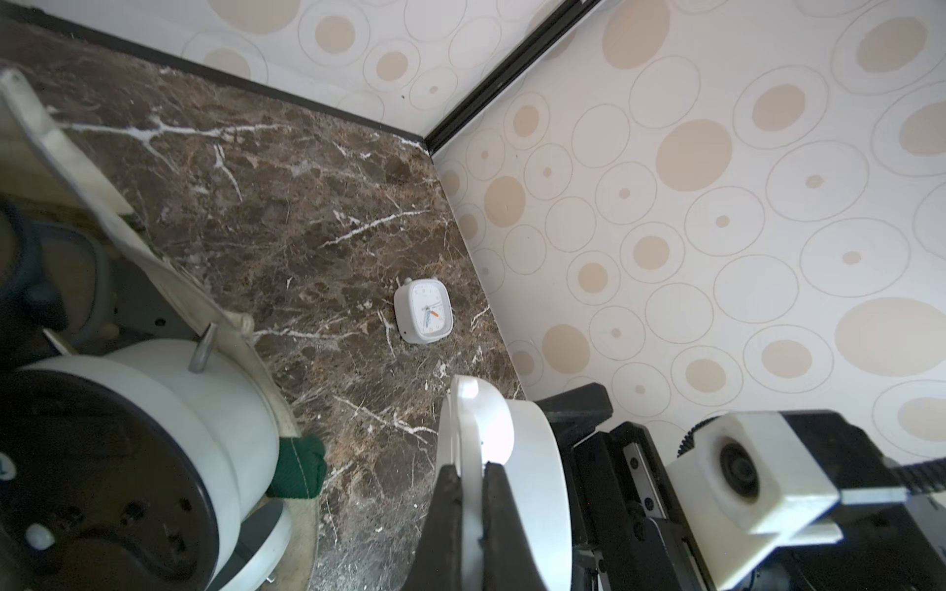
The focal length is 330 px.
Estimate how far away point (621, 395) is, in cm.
67.1
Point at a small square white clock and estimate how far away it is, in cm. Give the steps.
Position in the image: (423, 312)
Endpoints: (418, 279), (428, 343)
Size in pixels = √((428 - 418)² + (343 - 279)²) = 65 px
Real size ≈ 9.3 cm
Distance from the camera = focal length × real size / size in pixels = 330 × 9.3 / 65 = 47.2 cm
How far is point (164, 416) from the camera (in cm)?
12.7
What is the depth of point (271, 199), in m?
0.423
